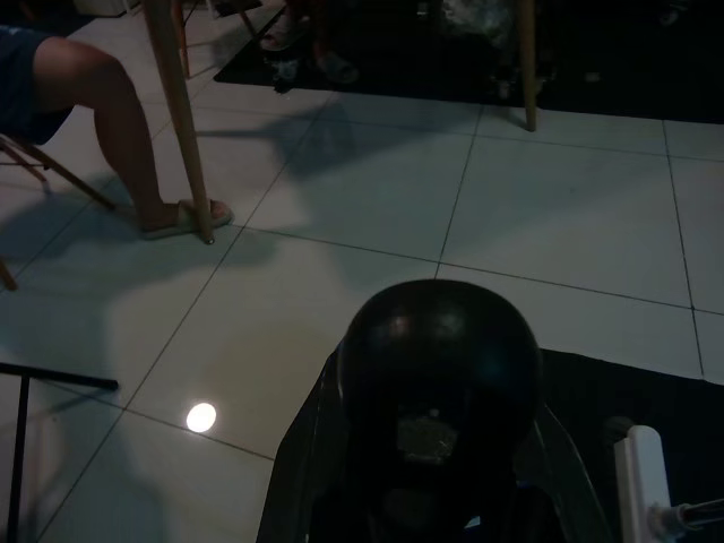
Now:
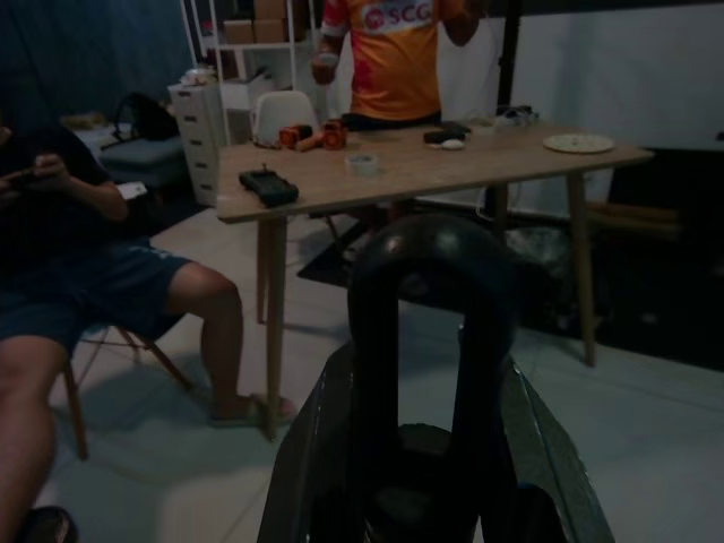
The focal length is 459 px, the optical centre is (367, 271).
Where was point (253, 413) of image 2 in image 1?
[184, 219]
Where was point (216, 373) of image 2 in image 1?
[129, 178]
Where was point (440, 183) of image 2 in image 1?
out of view
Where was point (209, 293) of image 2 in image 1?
[85, 72]
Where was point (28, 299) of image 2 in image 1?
out of view
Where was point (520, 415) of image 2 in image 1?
on the gripper
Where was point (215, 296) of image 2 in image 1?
[94, 77]
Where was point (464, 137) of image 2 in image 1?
out of view
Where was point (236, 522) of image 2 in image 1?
[185, 317]
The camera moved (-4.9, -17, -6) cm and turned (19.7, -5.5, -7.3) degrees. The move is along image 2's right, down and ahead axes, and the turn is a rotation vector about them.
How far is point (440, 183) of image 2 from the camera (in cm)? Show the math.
In image 1: out of view, so can't triangulate
Depth ~ 105.5 cm
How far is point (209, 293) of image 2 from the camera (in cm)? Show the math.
In image 1: (85, 72)
Lens distortion: small
With the camera's turn undone = (85, 72) rotated by (-19.7, 5.5, 7.3) degrees = (178, 219)
Parallax in y = 219 - 293 = -74 px
Pixels from centre = 219 - 271 = -52 px
Depth = (focal length * move down - pixels from centre * move ahead) / parallax = (459 * (-17) - (-52) * (-6)) / (-74) = (-7803 - 312) / (-74) = -8115 / (-74) = 109.7 cm
